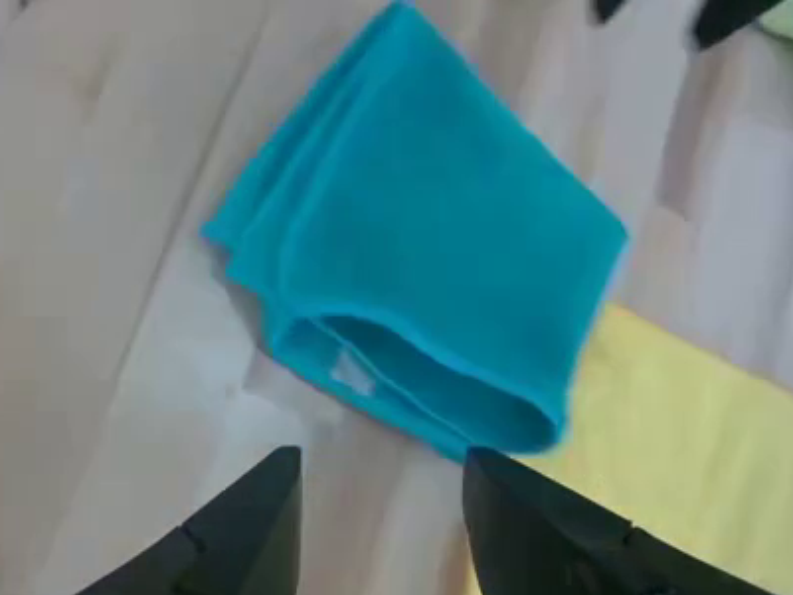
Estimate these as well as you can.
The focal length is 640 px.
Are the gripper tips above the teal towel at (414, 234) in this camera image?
no

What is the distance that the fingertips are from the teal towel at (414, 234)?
~0.171 m

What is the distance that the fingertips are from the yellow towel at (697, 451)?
~0.315 m

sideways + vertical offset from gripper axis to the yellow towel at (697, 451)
0.197 m right, 0.116 m down

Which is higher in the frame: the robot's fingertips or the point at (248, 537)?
the robot's fingertips

